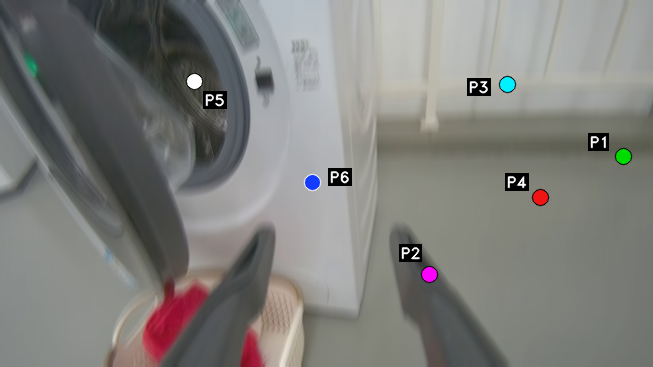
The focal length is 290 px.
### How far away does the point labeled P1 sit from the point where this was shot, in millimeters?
Approximately 1044 millimetres

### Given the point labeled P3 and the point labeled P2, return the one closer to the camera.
The point labeled P2

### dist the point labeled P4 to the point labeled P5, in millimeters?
Approximately 1082 millimetres

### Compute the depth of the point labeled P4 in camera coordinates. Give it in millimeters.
Approximately 897 millimetres

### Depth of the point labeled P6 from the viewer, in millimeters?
Approximately 429 millimetres

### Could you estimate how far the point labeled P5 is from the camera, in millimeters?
Approximately 821 millimetres

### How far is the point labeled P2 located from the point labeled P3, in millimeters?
Approximately 1337 millimetres

